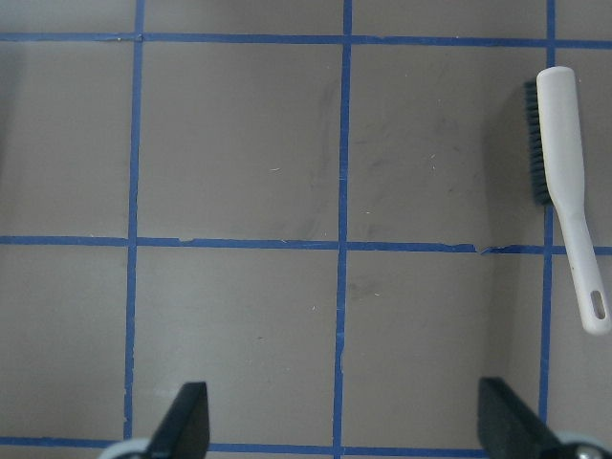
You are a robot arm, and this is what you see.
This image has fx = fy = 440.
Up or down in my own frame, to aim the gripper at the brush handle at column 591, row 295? down
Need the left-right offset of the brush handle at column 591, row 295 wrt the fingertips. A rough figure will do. 26 cm right
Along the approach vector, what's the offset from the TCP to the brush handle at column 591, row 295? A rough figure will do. 27 cm
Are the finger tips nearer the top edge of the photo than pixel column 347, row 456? yes
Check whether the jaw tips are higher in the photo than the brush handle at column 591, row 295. no
